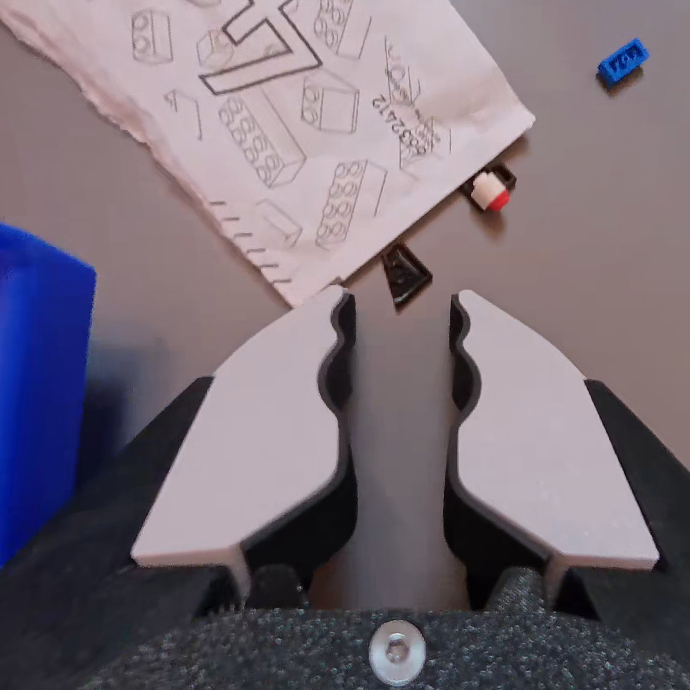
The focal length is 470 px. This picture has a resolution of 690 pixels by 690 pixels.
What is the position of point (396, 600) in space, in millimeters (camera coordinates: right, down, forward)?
(17, 77, 143)

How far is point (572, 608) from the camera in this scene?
60 mm

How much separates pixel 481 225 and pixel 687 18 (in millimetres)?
107

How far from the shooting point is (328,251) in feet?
0.474

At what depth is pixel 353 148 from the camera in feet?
0.476

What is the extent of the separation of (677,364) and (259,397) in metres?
0.137

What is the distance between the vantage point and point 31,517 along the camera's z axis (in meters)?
0.107

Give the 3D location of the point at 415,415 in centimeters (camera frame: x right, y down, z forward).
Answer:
(2.3, 2.2, 14.5)

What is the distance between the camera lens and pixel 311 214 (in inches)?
5.70

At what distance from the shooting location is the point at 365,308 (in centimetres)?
14.7

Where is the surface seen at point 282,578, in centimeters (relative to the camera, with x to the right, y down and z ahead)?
(-0.7, 2.9, 6.1)

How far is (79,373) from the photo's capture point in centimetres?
11.8

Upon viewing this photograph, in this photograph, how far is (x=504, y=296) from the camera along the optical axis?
0.145 meters

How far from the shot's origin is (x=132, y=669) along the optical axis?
5.2 cm
